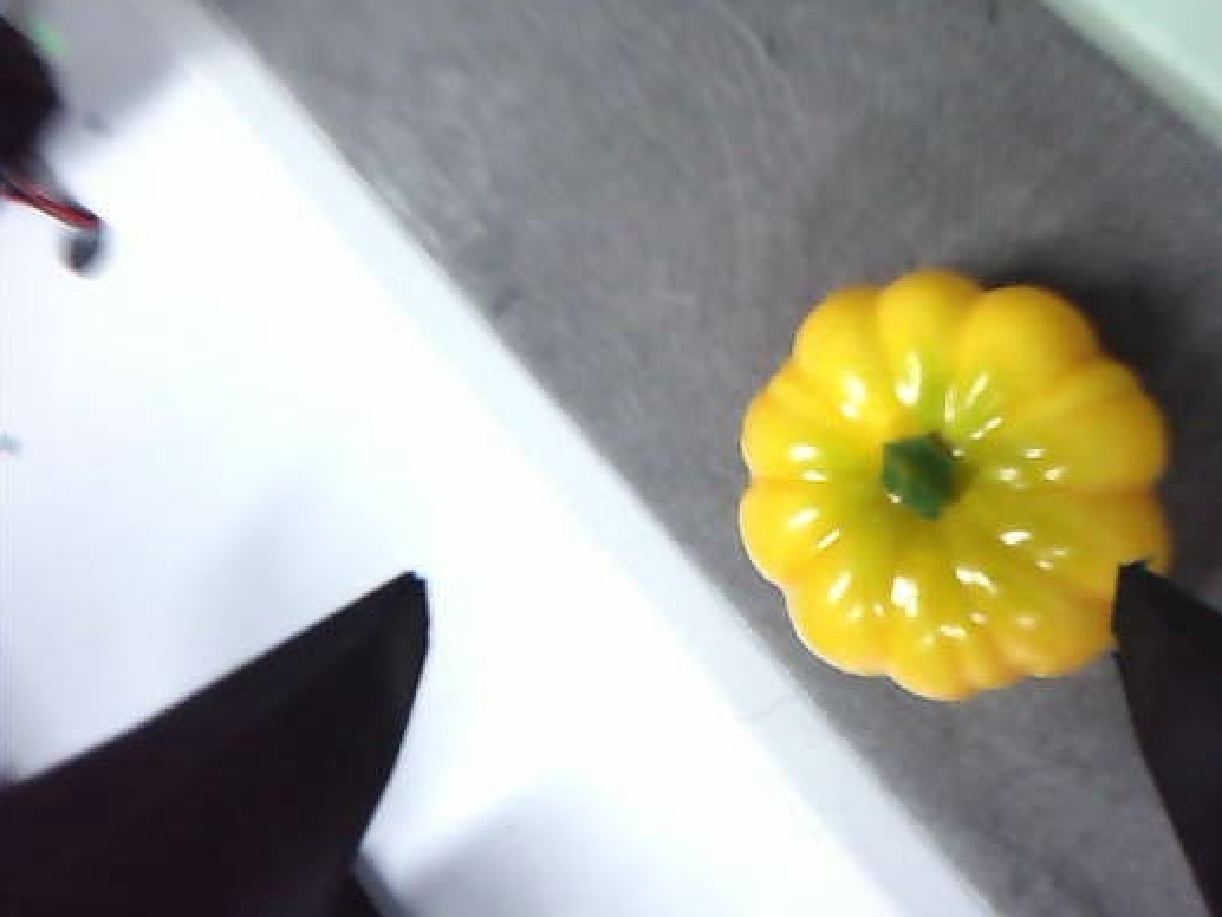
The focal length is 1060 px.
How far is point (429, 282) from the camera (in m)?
0.291
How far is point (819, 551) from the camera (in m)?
0.191
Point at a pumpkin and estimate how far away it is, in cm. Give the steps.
Position in the image: (953, 480)
Edges: (954, 275), (954, 698)
Size in pixels = 698 - 275 = 423 px
Physical size: about 7.6 cm
Depth = focal length * physical size / size in pixels = 1060 * 7.6 / 423 = 19.0 cm
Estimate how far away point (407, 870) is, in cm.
28.3
